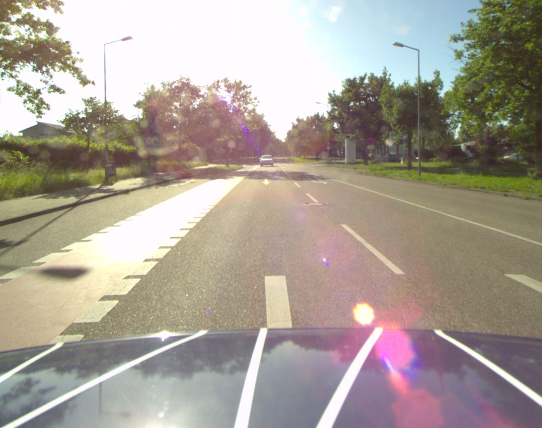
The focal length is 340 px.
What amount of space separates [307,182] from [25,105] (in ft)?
48.2

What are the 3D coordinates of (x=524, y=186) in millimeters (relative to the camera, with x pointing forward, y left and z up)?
(14476, -10626, 1239)

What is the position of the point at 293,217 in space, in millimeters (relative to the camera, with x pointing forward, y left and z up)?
(9009, -581, -62)

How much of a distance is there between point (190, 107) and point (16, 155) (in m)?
25.0

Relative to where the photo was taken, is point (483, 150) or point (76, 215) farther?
point (483, 150)

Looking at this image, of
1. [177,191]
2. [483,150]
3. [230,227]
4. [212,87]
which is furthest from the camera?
[212,87]

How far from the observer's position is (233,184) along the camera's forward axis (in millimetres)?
19621

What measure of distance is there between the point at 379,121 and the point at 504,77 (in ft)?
82.5

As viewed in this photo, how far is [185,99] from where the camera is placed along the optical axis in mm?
41566

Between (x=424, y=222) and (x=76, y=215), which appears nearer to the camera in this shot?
(x=424, y=222)

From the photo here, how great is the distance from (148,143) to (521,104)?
30216 millimetres

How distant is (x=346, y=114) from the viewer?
39.8 m

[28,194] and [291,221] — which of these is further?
[28,194]

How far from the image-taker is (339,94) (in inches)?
1559

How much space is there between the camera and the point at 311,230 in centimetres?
763

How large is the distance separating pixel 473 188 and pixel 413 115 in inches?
472

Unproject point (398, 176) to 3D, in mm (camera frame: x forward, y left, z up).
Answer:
(24100, -8979, 2719)

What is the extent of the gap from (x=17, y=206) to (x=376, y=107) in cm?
3198

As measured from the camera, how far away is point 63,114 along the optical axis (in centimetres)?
2026

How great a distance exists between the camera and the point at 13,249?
6.76 m

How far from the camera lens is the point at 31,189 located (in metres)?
14.1

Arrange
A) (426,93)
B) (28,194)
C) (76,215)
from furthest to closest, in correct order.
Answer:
(426,93) → (28,194) → (76,215)

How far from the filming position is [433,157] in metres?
45.6
